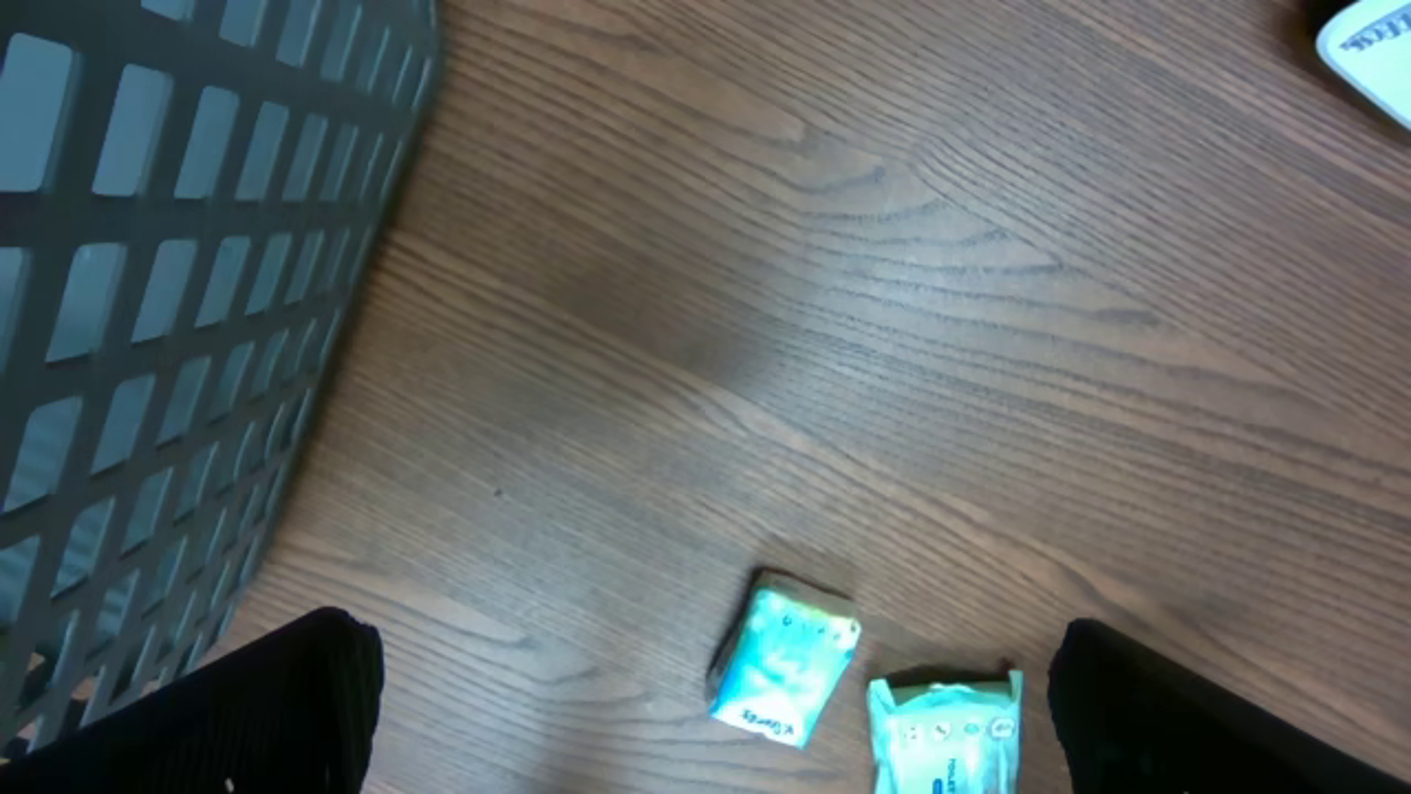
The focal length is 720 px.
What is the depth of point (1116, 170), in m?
0.314
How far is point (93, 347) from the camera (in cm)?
15.2
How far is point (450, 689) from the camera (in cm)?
37.7
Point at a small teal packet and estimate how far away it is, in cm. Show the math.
Location: (790, 647)
Endpoints: (750, 730), (818, 589)
Apparent span = √((818 − 750)² + (730 − 589)²) = 157 px
True span ≈ 7.6 cm
Depth = focal length × true span ÷ apparent span = 720 × 7.6 ÷ 157 = 34.9 cm
